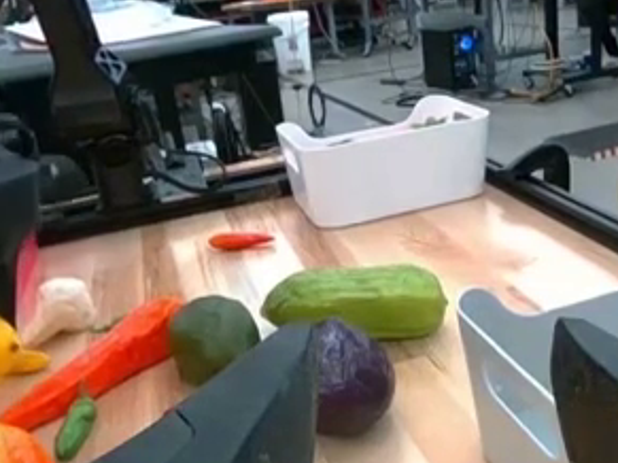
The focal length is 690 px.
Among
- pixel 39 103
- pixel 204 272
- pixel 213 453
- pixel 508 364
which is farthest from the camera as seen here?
pixel 39 103

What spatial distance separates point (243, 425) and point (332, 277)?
0.389 m

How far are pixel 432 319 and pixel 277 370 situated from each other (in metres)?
0.366

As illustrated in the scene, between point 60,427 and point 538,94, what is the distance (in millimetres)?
4542

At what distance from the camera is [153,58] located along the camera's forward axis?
114.7 centimetres

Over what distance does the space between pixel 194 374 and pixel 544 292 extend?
24.5 centimetres

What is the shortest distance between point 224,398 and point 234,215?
0.660 metres

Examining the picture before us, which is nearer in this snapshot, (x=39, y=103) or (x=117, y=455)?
(x=117, y=455)

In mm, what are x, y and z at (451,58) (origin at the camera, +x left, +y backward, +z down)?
(-938, -4451, -1133)

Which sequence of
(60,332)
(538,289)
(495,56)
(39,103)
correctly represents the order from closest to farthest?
(538,289), (60,332), (39,103), (495,56)

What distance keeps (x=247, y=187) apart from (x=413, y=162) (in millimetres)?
209

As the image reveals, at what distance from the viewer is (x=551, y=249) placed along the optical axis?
54.2 cm

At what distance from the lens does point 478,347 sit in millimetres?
301

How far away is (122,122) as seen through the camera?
0.692 meters

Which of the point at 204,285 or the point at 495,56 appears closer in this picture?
the point at 204,285

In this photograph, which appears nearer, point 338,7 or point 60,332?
point 60,332

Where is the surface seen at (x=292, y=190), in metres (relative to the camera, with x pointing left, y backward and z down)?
(0.017, -0.781, -0.046)

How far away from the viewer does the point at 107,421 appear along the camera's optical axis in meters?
0.416

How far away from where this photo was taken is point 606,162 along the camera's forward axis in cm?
331.9

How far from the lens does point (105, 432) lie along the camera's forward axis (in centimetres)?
40.7

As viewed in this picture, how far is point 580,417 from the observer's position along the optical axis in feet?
0.295

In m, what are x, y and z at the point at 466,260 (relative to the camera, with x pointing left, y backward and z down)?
(-0.127, -0.545, 0.023)

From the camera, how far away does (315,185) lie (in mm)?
638
